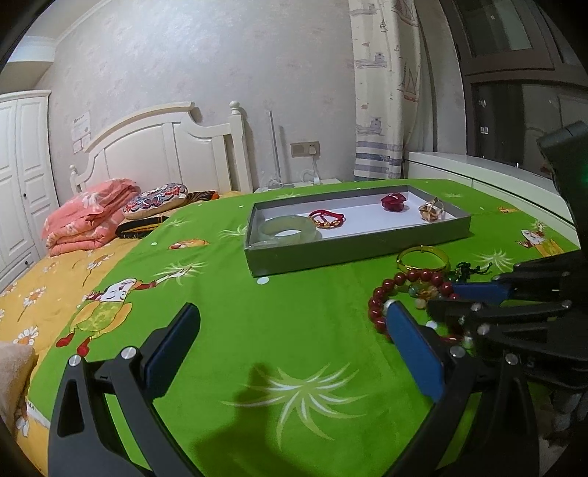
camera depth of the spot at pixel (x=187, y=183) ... 1282 millimeters
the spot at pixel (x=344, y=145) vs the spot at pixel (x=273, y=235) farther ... the spot at pixel (x=344, y=145)
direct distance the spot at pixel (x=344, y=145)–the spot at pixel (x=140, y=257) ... 1273 millimeters
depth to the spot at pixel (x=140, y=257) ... 300 millimeters
